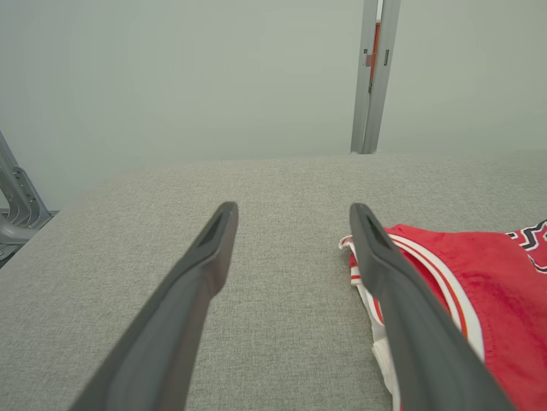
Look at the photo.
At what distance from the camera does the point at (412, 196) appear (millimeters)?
337 millimeters
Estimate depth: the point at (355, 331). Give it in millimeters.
207 millimeters
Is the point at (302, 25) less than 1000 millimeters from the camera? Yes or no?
Yes
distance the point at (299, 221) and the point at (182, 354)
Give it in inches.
9.9 inches
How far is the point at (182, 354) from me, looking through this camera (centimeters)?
6.3 centimeters
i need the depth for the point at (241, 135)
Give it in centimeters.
75.4 centimeters
